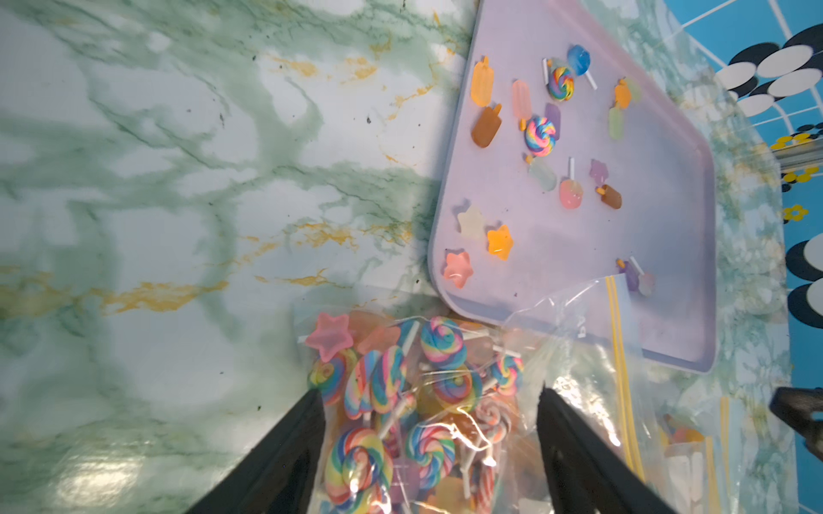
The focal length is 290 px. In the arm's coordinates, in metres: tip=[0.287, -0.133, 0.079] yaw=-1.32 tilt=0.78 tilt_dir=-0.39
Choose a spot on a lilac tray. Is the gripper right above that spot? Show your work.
Lilac tray: at (570, 245)
Where the gripper would land: (376, 369)
Error right in the image ≈ 0.173 m
Error up in the image ≈ 0.065 m
Image right, in the arm's axes = (cos(yaw), sin(yaw)) = (cos(-1.32), sin(-1.32)) = (0.248, -0.969)
Image up, in the arm's axes = (-sin(yaw), cos(yaw)) = (0.969, 0.248)
Move = error right × image right + error up × image up = 0.173 × (0.248, -0.969) + 0.065 × (0.969, 0.248) = (0.106, -0.152) m
New position = tip + move = (0.287, -0.133) + (0.106, -0.152) = (0.393, -0.285) m
Length of the move = √(0.106² + (-0.152)²) = 0.185 m
Lined up (within 0.02 m)? 0.185 ≥ 0.02, so no
